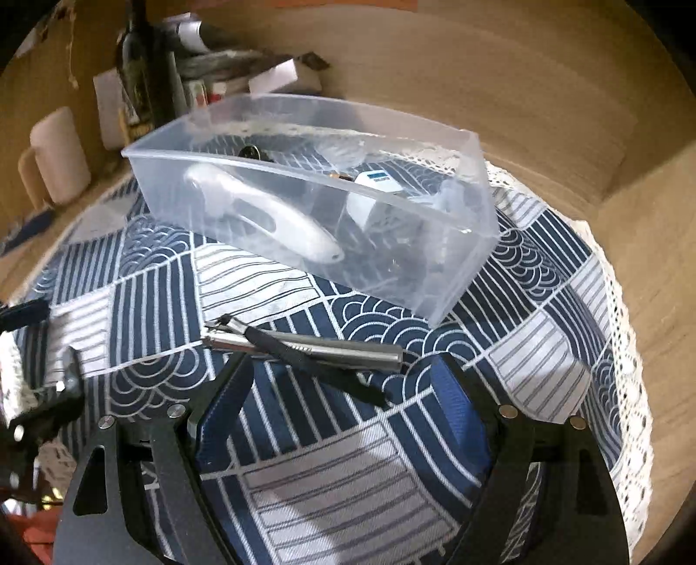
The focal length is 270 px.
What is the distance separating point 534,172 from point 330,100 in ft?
0.897

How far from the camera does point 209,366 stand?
0.124 metres

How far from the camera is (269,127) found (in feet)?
0.874

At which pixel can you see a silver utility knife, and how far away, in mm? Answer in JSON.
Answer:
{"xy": [305, 343], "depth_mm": 128}

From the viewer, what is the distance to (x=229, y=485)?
89 mm

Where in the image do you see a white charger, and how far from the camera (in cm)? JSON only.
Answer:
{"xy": [370, 196], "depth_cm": 10.5}

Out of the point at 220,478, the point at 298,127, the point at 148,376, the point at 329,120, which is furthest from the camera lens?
the point at 298,127

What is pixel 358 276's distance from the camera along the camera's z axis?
0.491ft

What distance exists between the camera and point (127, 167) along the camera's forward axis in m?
0.278

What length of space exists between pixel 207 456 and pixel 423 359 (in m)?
0.115

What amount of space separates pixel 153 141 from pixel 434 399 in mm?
270

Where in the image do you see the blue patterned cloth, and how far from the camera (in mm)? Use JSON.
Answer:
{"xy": [348, 470], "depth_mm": 101}

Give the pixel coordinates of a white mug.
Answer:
[61,157]

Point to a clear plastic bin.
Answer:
(461, 278)

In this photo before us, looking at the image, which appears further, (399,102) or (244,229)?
(399,102)

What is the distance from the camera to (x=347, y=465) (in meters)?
0.103

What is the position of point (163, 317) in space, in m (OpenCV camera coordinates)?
(-0.109, 0.018, 0.138)

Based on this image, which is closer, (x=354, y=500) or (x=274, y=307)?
(x=354, y=500)

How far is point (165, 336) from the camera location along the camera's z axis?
0.429 ft

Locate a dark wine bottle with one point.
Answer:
(139, 78)

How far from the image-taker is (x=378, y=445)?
0.358ft

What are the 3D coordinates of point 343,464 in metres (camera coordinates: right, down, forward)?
(0.001, 0.080, 0.103)

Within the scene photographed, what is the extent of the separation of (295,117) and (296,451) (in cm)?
30.0
